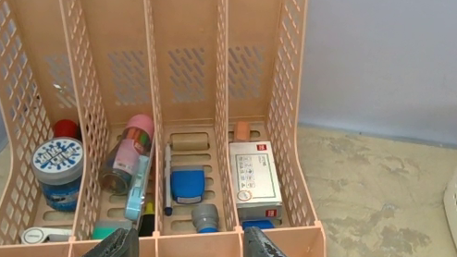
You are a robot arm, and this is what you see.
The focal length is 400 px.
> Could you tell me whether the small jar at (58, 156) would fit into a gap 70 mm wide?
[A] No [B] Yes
[B]
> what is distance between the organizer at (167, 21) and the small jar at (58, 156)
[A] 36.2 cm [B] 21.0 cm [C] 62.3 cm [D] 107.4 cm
[B]
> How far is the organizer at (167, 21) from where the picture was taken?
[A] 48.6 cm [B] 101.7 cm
[A]
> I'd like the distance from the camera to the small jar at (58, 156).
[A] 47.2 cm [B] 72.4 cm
[A]
